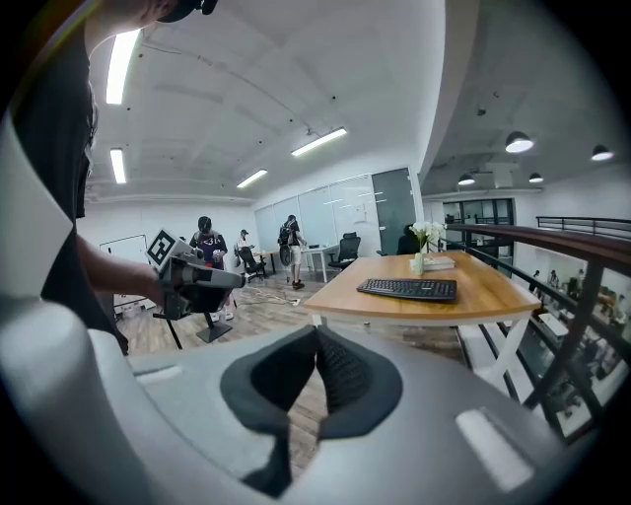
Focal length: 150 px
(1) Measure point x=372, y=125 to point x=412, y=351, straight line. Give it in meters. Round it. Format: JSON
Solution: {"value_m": 4.19}
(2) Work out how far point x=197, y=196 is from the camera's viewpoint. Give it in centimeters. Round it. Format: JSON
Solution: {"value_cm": 369}
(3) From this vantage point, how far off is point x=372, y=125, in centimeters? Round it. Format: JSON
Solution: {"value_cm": 274}
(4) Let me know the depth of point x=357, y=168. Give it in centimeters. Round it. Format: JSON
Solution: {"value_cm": 338}
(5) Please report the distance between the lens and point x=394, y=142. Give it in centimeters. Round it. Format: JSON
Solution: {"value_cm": 279}
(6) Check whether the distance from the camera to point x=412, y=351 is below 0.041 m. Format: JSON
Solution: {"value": false}
